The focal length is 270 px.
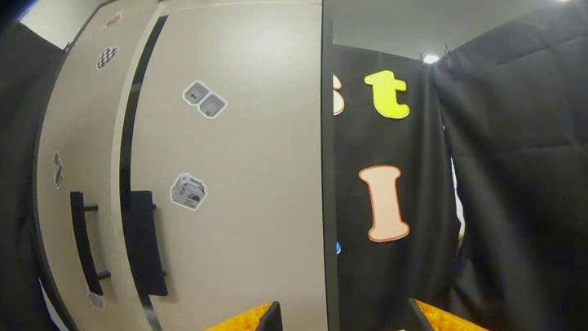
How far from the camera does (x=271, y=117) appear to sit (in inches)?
12.71

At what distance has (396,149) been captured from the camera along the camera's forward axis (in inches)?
39.95

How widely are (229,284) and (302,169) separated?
189mm

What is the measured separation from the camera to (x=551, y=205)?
46.6cm

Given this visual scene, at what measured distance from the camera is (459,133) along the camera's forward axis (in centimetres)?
93.0

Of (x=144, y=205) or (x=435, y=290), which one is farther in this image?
(x=435, y=290)

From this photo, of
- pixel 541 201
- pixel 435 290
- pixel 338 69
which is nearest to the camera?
pixel 541 201

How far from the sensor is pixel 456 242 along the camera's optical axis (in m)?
0.86

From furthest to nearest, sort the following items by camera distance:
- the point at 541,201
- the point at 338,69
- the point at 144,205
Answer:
the point at 338,69 > the point at 541,201 > the point at 144,205

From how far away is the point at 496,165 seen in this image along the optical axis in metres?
0.72

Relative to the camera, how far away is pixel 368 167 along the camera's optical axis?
0.98 meters

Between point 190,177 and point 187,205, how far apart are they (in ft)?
0.12

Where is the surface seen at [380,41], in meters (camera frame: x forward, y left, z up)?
(1.211, -0.426, 0.783)

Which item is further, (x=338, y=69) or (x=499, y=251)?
(x=338, y=69)

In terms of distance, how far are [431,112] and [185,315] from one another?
121.8cm

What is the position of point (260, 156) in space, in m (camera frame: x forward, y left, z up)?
(0.315, 0.041, 0.012)

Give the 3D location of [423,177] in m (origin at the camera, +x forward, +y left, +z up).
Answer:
(0.969, -0.529, -0.046)

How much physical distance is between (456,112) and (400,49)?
0.56 m

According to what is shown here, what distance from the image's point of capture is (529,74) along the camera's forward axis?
21.16 inches

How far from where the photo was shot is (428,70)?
1.15 metres

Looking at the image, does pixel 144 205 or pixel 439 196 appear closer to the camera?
pixel 144 205

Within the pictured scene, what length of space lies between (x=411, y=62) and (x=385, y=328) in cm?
146.2

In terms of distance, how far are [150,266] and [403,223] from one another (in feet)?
3.02
